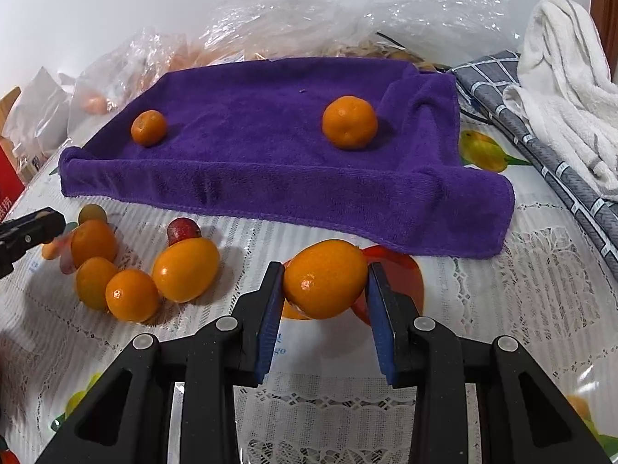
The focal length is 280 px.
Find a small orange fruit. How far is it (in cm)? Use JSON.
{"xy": [348, 118], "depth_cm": 19.9}
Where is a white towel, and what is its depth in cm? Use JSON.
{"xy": [553, 83], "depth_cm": 21.3}
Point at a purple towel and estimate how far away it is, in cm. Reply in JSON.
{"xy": [244, 148], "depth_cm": 23.5}
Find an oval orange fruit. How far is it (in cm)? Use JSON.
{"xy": [183, 272], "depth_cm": 12.9}
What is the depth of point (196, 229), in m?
0.16
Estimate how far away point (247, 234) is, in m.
0.17
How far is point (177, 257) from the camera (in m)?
0.13
